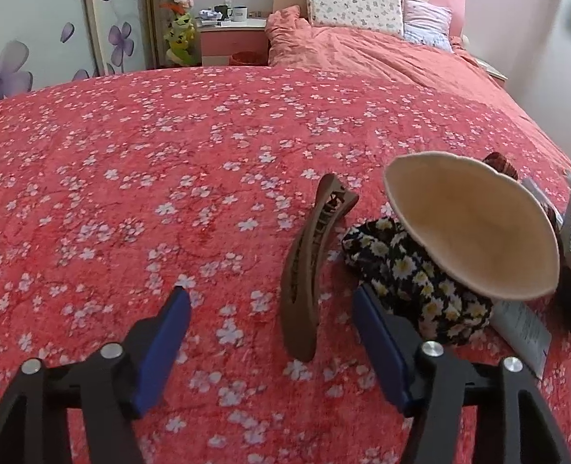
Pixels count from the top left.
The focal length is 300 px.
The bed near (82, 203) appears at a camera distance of 17.6 cm.
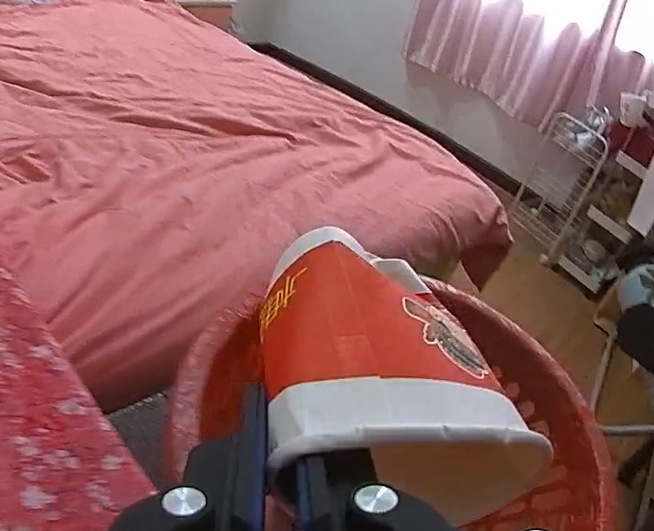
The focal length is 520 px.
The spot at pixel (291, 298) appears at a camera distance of 14.2 cm.
